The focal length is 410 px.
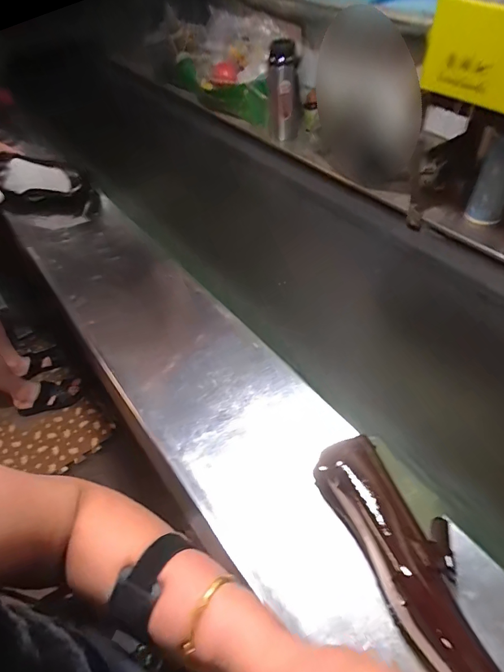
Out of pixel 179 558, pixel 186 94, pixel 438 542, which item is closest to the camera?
pixel 179 558

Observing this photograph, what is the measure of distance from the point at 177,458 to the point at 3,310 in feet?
4.866

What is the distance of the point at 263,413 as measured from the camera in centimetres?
59.1

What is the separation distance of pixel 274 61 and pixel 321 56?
0.562 feet

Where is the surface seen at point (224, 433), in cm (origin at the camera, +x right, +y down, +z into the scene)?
(-3.9, 13.9, 57.6)

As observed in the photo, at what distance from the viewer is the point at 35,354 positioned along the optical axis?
1676 millimetres

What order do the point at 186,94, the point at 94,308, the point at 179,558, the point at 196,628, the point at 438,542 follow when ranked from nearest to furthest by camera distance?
the point at 196,628
the point at 179,558
the point at 438,542
the point at 94,308
the point at 186,94

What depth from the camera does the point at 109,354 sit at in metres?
0.686

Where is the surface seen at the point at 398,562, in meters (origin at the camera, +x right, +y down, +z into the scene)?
(0.143, 0.221, 0.395)

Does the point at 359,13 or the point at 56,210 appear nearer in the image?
the point at 359,13

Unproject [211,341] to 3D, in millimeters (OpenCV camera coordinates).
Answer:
(-68, 10, 680)

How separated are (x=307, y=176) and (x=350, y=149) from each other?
0.167 m

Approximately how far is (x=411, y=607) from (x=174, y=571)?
225 mm

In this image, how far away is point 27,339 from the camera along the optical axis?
1.714 m

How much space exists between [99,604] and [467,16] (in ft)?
2.595

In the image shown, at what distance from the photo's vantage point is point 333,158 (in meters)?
1.053

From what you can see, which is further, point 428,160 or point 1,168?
point 1,168

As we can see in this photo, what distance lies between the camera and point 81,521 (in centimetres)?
32.0

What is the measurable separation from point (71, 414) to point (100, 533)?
1287 mm

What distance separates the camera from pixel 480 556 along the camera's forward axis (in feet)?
1.432

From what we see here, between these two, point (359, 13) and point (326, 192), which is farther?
point (326, 192)

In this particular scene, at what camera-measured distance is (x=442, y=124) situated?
0.810m

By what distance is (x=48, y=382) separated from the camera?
1525mm
